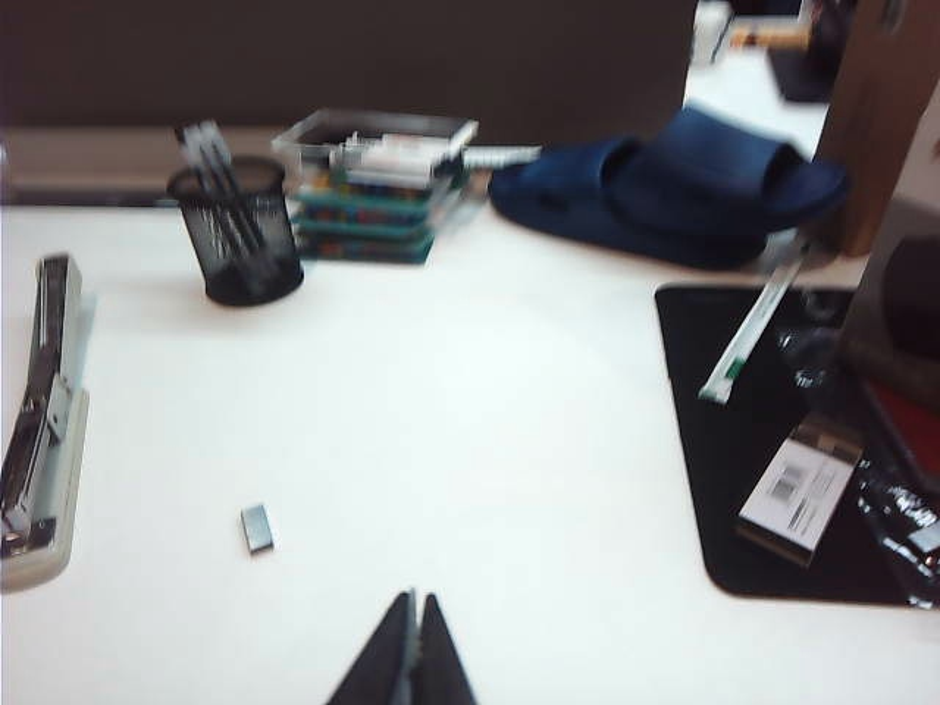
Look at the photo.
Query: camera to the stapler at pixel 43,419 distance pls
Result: 41.5 centimetres, roughly.
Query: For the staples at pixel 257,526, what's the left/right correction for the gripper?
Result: Roughly 11.9 centimetres left for the staples at pixel 257,526.
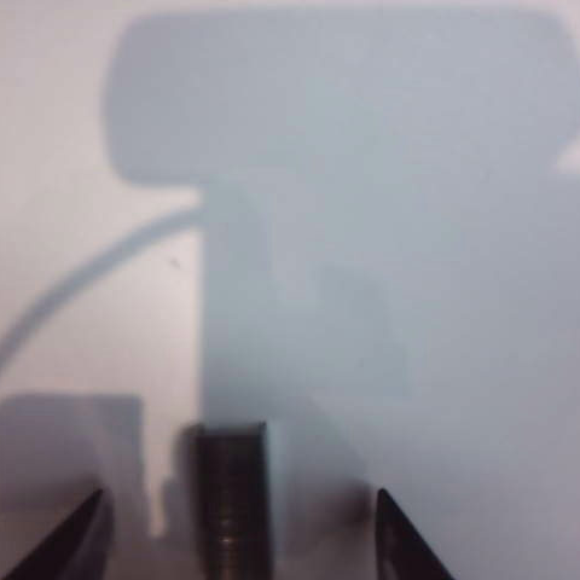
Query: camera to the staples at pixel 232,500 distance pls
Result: 9.9 centimetres, roughly.
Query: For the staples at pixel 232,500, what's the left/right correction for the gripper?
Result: Roughly 0.2 centimetres left for the staples at pixel 232,500.
